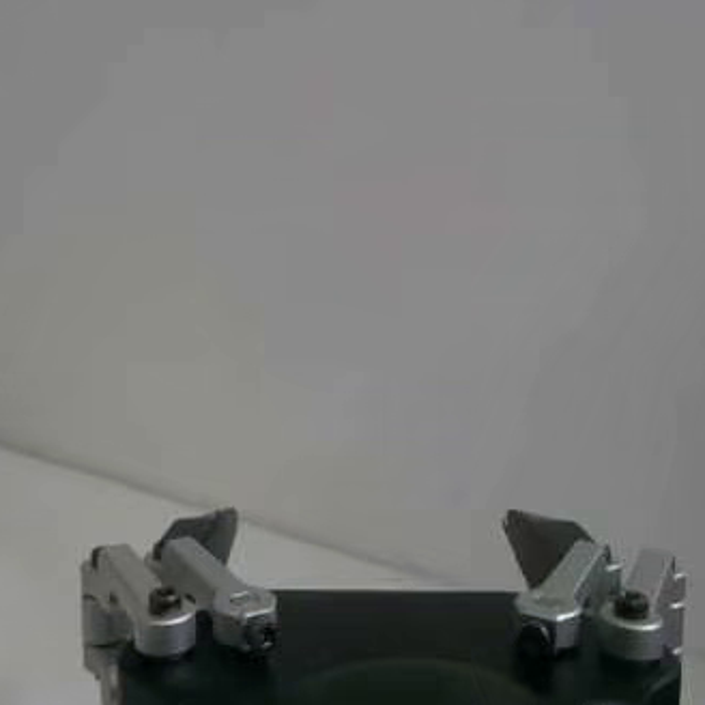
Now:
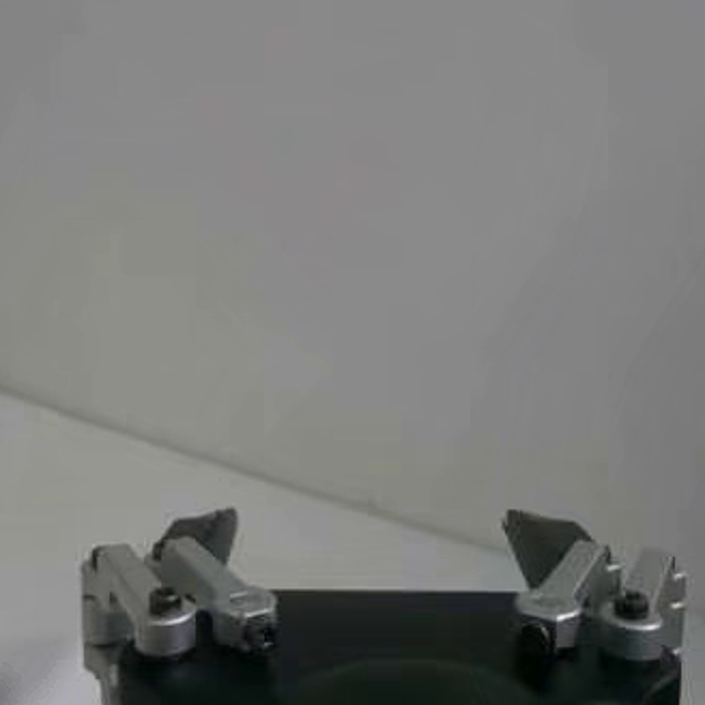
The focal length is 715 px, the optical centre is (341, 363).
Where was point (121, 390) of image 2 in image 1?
[162, 455]
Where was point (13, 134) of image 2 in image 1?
[53, 208]
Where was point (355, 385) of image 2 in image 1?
[396, 447]
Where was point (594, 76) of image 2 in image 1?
[626, 135]
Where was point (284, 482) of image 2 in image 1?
[327, 545]
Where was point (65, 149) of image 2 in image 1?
[103, 221]
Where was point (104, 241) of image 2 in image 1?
[142, 310]
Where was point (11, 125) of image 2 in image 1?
[50, 199]
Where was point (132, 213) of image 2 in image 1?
[169, 282]
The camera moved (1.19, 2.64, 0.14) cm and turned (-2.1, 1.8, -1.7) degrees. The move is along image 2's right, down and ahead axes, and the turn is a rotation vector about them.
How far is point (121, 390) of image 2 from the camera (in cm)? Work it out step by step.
In image 1: (162, 455)
Lens distortion: small
With the camera's turn undone = (162, 455) rotated by (2.1, -1.8, 1.7) degrees = (136, 423)
Shift in y = 423 - 390 = 33 px
Pixels from centre = 423 - 363 = 60 px
Depth = (focal length * move down - pixels from centre * move ahead) / shift = (715 * 2.64 - 60 * 0.14) / 33 = (1887.6 - 8.4) / 33 = 1879.2 / 33 = 56.9 cm
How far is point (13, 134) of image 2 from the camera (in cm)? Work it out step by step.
In image 1: (53, 208)
Lens distortion: small
With the camera's turn undone = (53, 208) rotated by (2.1, -1.8, 1.7) degrees = (29, 169)
Shift in y = 169 - 134 = 35 px
Pixels from centre = 169 - 363 = -194 px
Depth = (focal length * move down - pixels from centre * move ahead) / shift = (715 * 2.64 - (-194) * 0.14) / 35 = (1887.6 - (-27.16)) / 35 = 1914.76 / 35 = 54.7 cm
